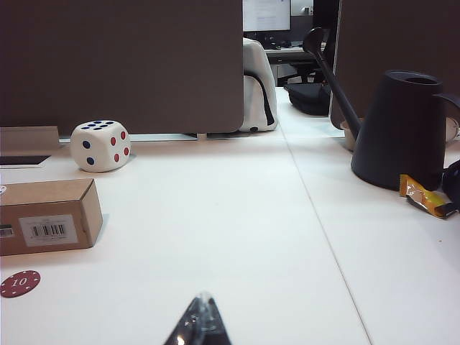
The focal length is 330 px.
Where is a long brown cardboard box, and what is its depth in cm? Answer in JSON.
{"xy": [47, 213], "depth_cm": 38.3}
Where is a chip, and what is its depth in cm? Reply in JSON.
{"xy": [19, 284], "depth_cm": 34.9}
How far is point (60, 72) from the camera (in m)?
0.709
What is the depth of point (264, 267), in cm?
36.5
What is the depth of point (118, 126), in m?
0.633
